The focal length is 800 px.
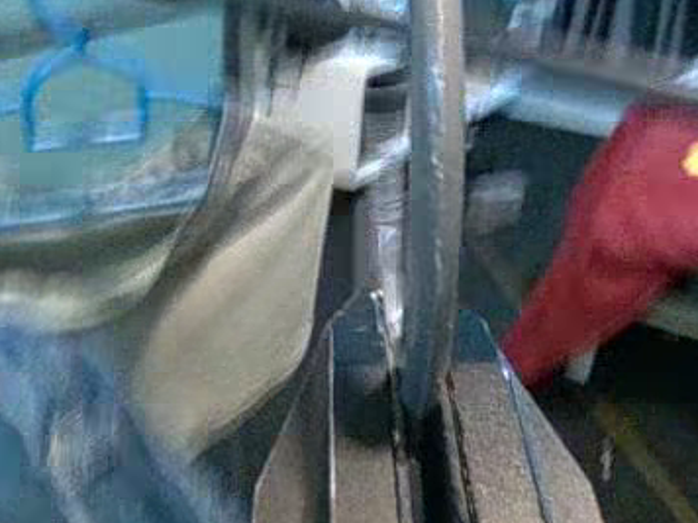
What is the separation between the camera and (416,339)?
0.078m

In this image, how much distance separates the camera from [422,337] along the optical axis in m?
0.078

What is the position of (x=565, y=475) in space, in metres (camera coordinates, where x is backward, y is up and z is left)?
(-0.075, -0.019, -0.020)

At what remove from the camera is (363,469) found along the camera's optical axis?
0.236 ft

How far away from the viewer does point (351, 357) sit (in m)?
0.082

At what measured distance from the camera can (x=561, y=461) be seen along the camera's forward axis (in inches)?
3.01

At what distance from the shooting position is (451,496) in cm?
7.2

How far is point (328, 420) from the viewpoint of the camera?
77mm

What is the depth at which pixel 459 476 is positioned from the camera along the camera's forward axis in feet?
0.237

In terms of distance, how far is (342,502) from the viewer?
0.069m
